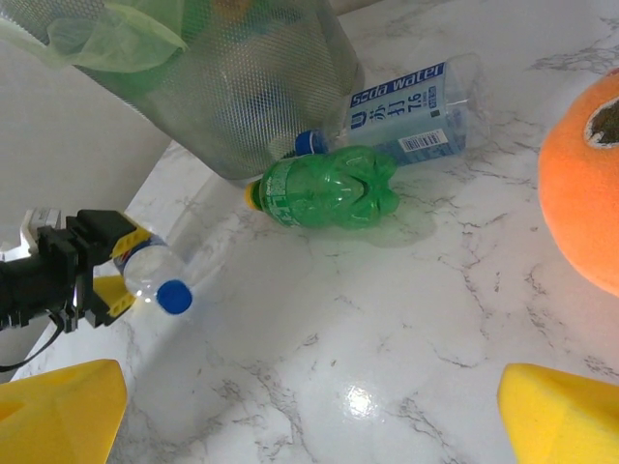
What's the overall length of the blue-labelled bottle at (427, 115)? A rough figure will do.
153 millimetres.

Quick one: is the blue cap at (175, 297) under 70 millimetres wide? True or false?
True.

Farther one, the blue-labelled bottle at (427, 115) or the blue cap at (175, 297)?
The blue cap.

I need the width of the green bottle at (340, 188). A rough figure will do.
53 millimetres.

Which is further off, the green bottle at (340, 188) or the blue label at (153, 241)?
The blue label.

